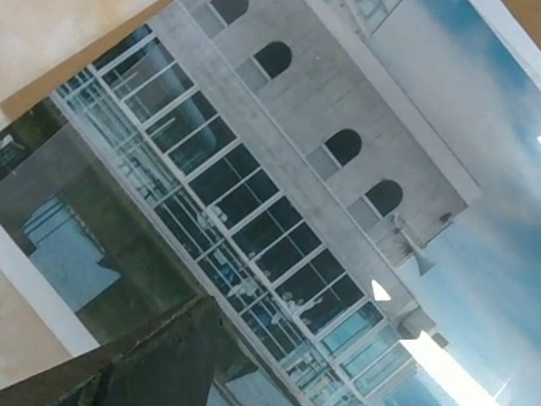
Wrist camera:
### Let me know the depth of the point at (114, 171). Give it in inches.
Approx. 13.5 inches.

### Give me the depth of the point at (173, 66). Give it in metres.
Approx. 0.344 metres.

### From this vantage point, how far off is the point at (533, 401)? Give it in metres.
Approx. 0.309 metres.

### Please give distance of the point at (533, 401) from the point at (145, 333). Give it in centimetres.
Approx. 26.5 centimetres.

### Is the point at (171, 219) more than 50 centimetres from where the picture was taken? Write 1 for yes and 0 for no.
0

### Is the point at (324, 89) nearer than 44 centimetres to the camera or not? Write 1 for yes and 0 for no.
1

